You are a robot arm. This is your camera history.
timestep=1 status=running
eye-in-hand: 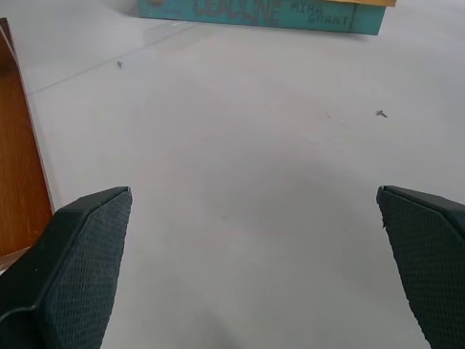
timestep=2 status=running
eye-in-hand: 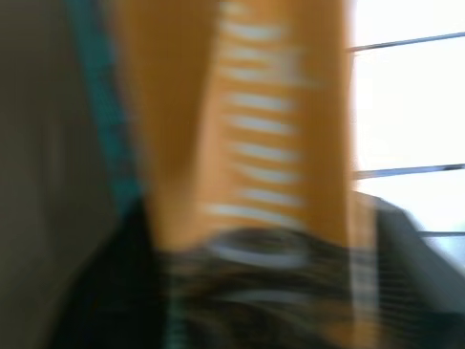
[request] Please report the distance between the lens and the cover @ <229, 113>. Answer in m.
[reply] roughly 0.065 m
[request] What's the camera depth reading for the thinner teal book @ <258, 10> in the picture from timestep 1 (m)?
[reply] roughly 0.355 m
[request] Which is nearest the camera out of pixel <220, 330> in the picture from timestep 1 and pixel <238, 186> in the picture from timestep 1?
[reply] pixel <220, 330> in the picture from timestep 1
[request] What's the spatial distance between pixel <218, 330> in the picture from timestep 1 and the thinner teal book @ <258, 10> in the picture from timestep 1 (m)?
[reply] roughly 0.300 m
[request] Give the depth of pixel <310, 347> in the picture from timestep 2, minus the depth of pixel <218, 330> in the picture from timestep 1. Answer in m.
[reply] -0.085 m
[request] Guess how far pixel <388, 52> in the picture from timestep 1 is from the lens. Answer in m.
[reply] roughly 0.332 m
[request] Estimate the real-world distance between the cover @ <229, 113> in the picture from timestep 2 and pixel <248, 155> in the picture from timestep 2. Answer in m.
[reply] roughly 0.008 m
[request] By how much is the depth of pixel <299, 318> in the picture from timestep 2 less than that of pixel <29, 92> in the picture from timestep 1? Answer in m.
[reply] 0.210 m
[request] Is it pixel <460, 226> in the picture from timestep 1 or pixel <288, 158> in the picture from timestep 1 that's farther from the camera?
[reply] pixel <288, 158> in the picture from timestep 1
